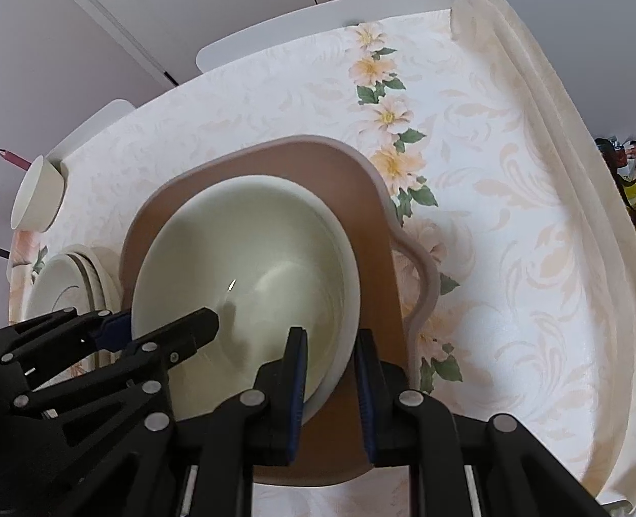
> From this vantage point, how far off is the point at column 565, row 435? Answer in cm.
10.7 cm
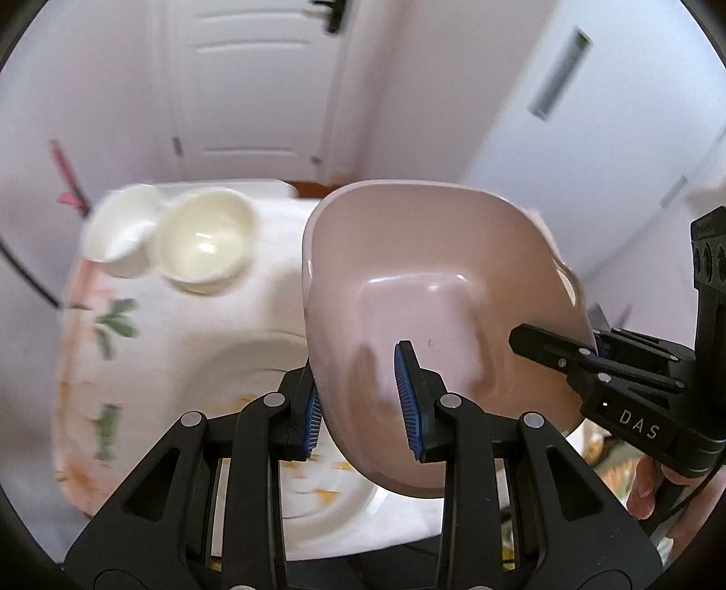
> From this vantage point, how far off is the point at column 342, row 86? Answer in cm.
88.3 cm
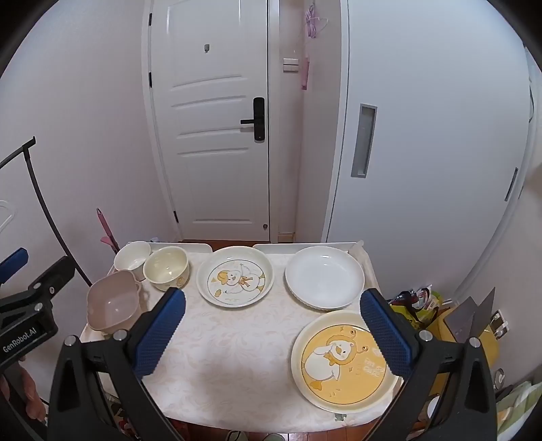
> From this vantage point, how far off is the point at column 340, row 58? Answer in cm.
30.4 cm
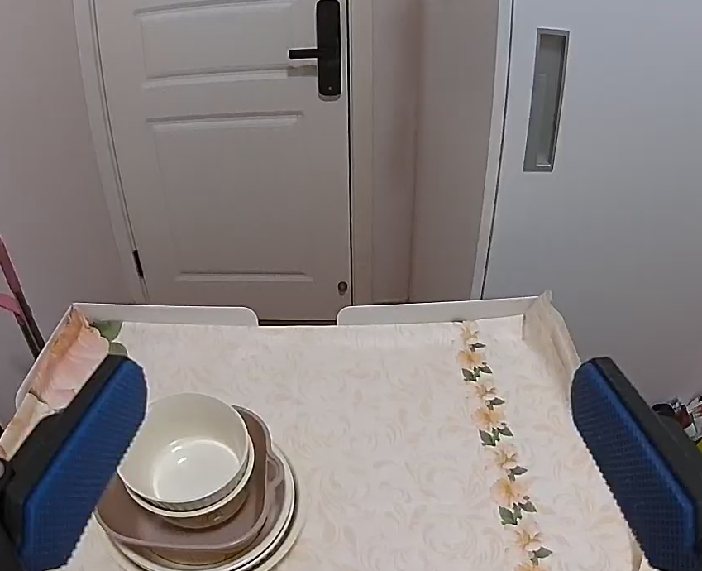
> From this vantage point, how far off is the point at column 679, row 31? Answer in cm.
51.7 cm
